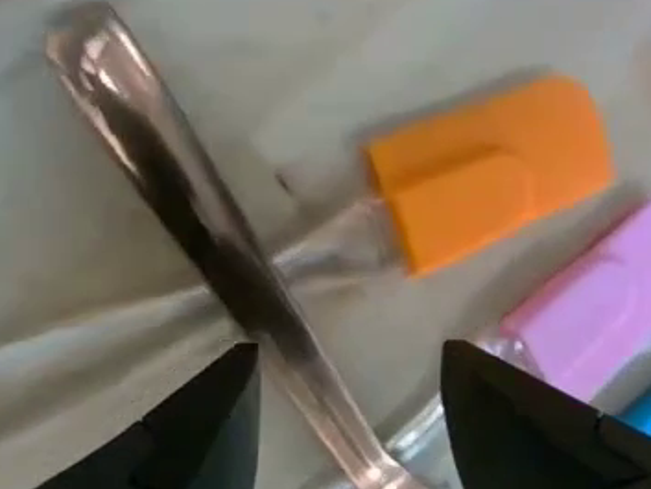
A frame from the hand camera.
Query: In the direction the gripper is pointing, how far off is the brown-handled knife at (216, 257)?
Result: 2.0 cm
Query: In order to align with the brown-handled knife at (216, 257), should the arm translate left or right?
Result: left
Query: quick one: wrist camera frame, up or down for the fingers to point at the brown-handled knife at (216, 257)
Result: up
